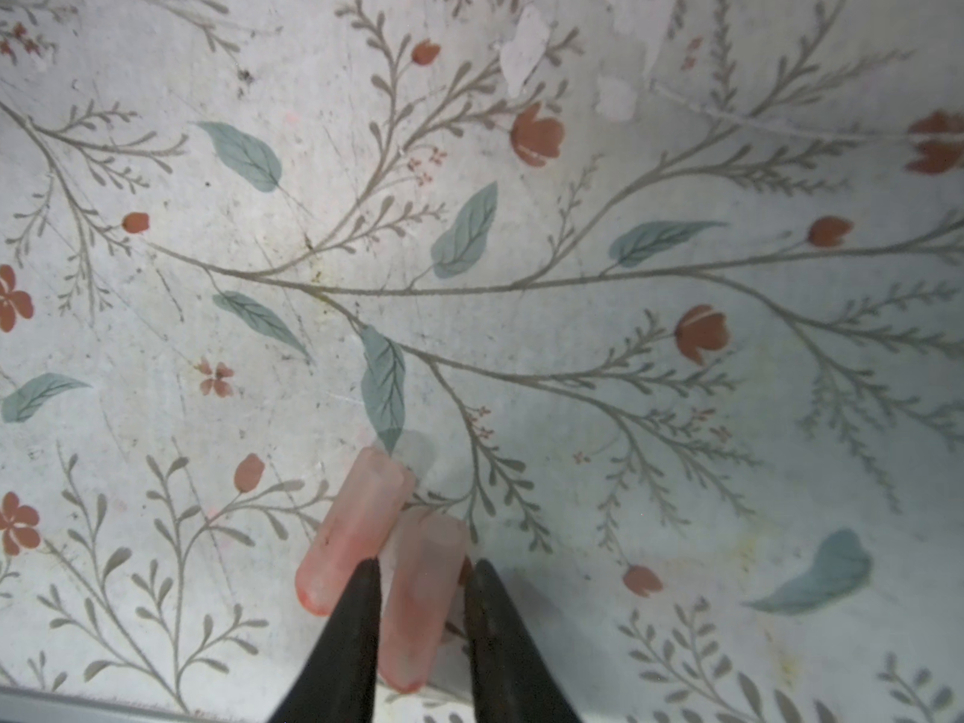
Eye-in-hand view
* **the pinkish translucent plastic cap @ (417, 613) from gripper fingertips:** 0.010 m.
